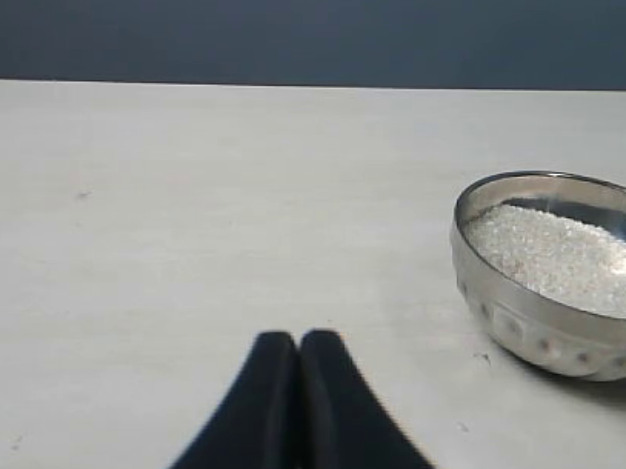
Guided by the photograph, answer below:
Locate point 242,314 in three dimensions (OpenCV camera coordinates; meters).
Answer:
(-0.040, 0.045, 0.432)

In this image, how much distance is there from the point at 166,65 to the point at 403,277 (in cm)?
56.2

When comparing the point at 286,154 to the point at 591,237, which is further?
the point at 286,154

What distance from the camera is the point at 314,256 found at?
48.7cm

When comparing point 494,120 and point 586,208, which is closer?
point 586,208

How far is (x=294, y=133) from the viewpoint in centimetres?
63.4

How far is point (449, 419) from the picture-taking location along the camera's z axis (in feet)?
1.253

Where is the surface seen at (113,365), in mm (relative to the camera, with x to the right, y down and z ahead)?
(-102, 66, 388)

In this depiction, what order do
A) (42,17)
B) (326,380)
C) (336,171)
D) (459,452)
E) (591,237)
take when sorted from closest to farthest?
(326,380), (459,452), (591,237), (336,171), (42,17)

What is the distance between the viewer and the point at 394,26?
0.938 m

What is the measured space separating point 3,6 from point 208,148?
1.396 ft

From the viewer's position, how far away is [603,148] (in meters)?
0.676

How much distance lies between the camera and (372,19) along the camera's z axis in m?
0.927

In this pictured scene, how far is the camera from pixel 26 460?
0.335 m

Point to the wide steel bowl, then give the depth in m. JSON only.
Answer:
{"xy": [591, 272], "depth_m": 0.454}

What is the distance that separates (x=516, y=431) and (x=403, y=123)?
0.353m

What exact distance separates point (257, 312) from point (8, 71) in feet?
2.076

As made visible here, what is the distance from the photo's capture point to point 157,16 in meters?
0.886
